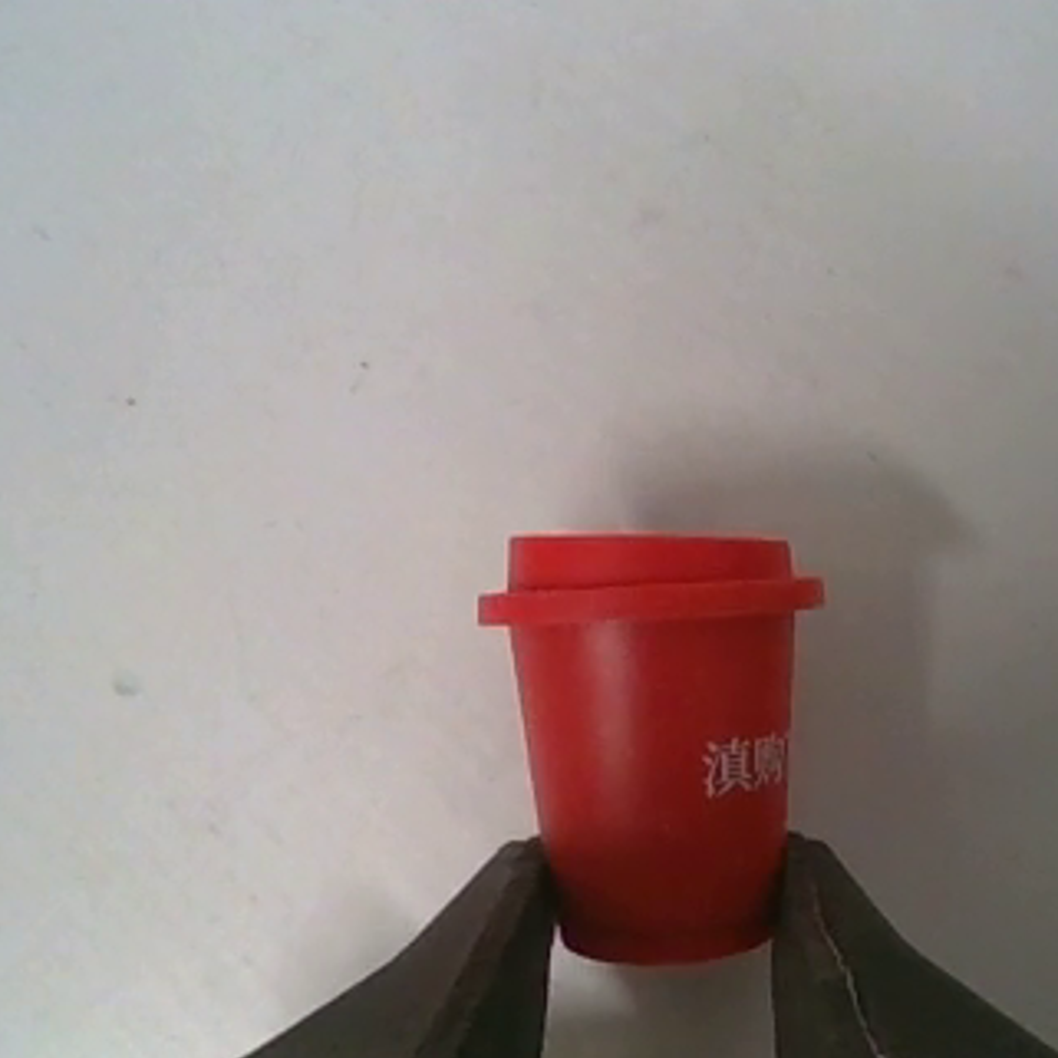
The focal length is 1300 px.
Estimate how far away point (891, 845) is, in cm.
15.5
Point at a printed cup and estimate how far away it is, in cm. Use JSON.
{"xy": [650, 641], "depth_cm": 12.2}
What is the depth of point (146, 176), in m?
0.168
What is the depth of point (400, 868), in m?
0.161
